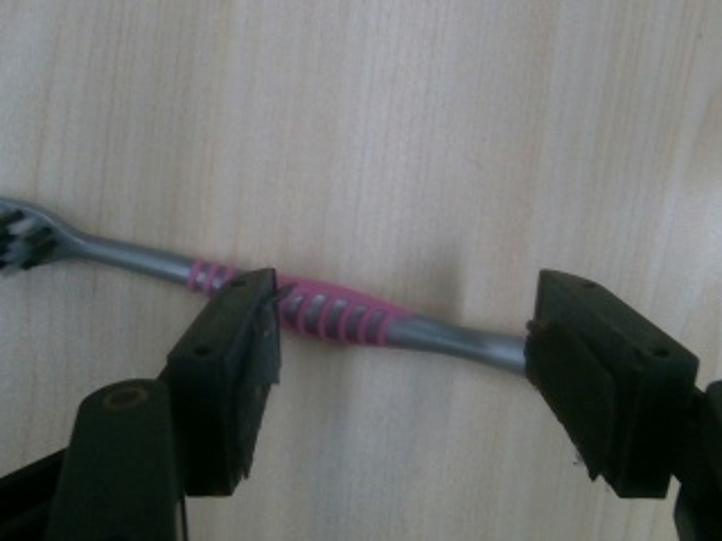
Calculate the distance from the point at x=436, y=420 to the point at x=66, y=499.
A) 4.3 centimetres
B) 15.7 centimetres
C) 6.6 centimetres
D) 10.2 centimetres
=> D
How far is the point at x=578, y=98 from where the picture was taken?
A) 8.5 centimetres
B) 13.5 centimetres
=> B
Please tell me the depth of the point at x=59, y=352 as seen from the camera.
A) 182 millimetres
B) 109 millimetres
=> B
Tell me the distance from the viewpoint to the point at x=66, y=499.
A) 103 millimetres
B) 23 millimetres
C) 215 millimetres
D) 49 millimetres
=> D
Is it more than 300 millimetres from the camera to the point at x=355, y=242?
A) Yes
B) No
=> B
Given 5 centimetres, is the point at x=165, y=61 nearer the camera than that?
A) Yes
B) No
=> B
